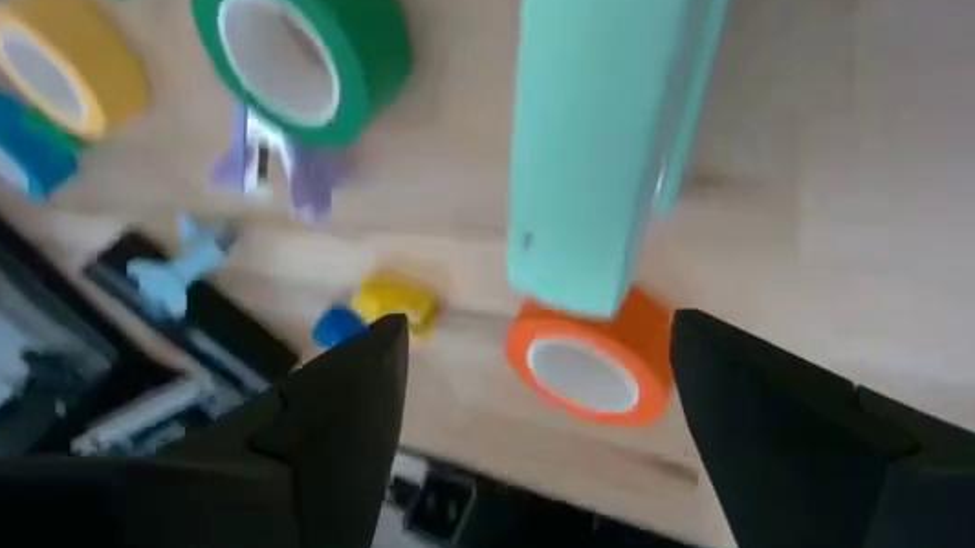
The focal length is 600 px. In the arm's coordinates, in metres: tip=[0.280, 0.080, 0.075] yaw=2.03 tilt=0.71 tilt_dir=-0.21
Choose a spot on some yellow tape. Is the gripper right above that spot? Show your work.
Yellow tape: pixel (57, 46)
Spot straight below the gripper: (590, 238)
Gap right in the image ≈ -0.226 m
Gap up in the image ≈ -0.038 m, after correcting for the viewing angle (in raw pixels, the point is above the landing spot)
Image right, in the arm's axes = (cos(yaw), sin(yaw)) = (cos(2.03), sin(2.03)) = (-0.443, 0.896)
Image up, in the arm's axes = (-sin(yaw), cos(yaw)) = (-0.896, -0.443)
Move = gap right × image right + gap up × image up = -0.226 × (-0.443, 0.896) + (-0.038) × (-0.896, -0.443) = (0.134, -0.186) m
Goal = tip + move = (0.280, 0.080) + (0.134, -0.186) = (0.414, -0.106) m
Length of the move = √(0.134² + (-0.186)²) = 0.229 m
Lined up (within 0.02 m)? 0.229 ≥ 0.02, so no
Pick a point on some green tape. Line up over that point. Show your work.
Green tape: pixel (297, 8)
Spot straight below the gripper: (590, 238)
Gap right in the image ≈ -0.095 m
Gap up in the image ≈ 0.011 m
Image right, in the arm's axes = (cos(yaw), sin(yaw)) = (cos(2.03), sin(2.03)) = (-0.443, 0.896)
Image up, in the arm's axes = (-sin(yaw), cos(yaw)) = (-0.896, -0.443)
Move = gap right × image right + gap up × image up = -0.095 × (-0.443, 0.896) + 0.011 × (-0.896, -0.443) = (0.032, -0.090) m
Goal = tip + move = (0.280, 0.080) + (0.032, -0.090) = (0.312, -0.010) m
Length of the move = √(0.032² + (-0.090)²) = 0.096 m
Lined up before moving (within 0.02 m)? 0.096 ≥ 0.02, so no
